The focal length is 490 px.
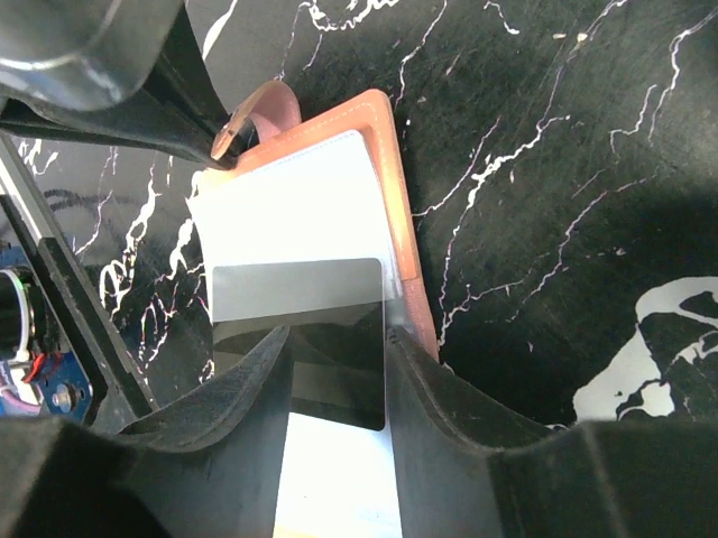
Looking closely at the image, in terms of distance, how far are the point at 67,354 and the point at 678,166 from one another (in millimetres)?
341

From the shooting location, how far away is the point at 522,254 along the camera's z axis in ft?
0.436

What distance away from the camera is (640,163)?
0.376 ft

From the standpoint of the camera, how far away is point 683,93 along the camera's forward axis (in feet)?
0.356

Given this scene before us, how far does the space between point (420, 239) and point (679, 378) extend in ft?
0.247

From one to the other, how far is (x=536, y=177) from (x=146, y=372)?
0.222m

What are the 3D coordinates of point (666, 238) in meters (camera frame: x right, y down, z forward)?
(0.070, -0.007, 0.113)

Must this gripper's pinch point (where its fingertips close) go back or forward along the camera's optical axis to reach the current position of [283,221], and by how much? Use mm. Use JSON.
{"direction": "forward", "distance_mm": 26}

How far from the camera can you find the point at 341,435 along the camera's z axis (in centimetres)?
16.6

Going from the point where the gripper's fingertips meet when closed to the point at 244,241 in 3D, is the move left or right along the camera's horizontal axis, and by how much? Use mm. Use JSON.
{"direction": "left", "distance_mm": 38}

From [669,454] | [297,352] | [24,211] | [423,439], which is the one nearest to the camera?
[669,454]

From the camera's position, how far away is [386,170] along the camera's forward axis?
5.85 inches

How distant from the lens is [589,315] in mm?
124

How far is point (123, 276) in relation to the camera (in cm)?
26.4

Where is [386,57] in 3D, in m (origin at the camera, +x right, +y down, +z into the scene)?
(0.008, -0.066, 0.153)

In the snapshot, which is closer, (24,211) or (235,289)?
(235,289)

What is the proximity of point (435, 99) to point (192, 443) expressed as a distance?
0.390ft

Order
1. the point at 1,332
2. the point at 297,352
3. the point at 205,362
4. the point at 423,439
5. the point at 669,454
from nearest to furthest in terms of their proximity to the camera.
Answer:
the point at 669,454
the point at 423,439
the point at 297,352
the point at 205,362
the point at 1,332

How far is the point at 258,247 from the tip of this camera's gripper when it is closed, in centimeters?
5.5

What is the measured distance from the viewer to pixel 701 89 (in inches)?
4.20

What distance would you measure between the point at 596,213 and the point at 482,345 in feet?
0.155

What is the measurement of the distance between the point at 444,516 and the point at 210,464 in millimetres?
33

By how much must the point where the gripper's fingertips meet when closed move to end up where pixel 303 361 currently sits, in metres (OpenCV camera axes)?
(-0.013, 0.013, 0.025)

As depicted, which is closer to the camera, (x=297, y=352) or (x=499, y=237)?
(x=499, y=237)

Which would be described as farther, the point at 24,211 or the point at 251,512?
the point at 24,211

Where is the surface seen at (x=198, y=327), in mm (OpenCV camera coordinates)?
(-76, 28, 226)

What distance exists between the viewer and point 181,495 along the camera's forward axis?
0.052 meters
